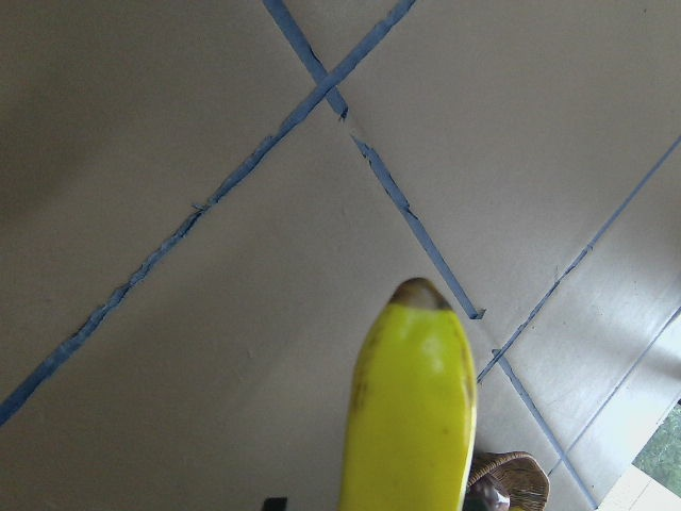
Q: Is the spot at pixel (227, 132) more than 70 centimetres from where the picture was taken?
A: no
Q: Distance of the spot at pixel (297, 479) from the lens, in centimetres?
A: Somewhere near 45 centimetres.
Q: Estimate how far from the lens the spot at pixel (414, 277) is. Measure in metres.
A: Close to 0.43 metres.
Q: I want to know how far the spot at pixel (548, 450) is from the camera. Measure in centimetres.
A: Close to 78 centimetres.
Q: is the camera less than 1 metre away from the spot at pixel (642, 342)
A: yes
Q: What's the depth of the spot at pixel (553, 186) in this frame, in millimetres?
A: It's roughly 503 millimetres from the lens.
